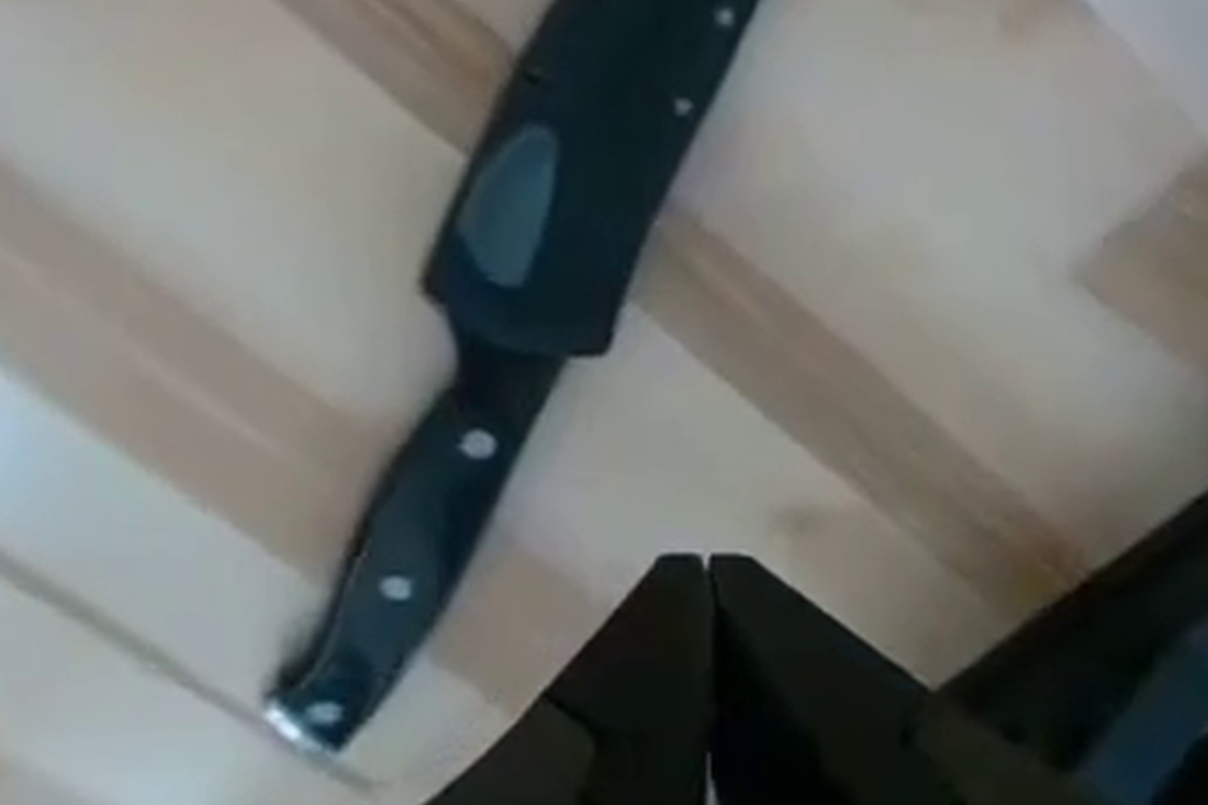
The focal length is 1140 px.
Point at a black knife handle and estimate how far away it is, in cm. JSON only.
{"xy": [446, 474], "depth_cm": 20.9}
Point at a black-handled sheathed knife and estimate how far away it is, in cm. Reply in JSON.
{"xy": [625, 57], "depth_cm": 17.5}
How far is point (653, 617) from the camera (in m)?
0.088
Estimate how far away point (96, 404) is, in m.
0.215
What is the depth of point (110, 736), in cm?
25.4
